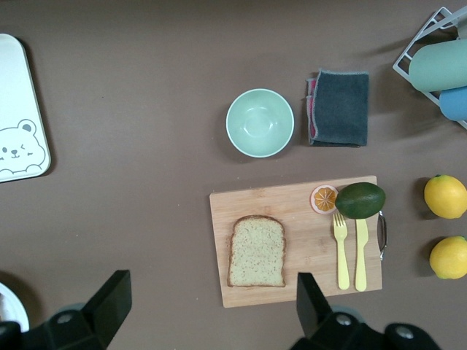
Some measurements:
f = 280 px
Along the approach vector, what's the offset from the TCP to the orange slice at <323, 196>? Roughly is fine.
Approx. 38 cm.
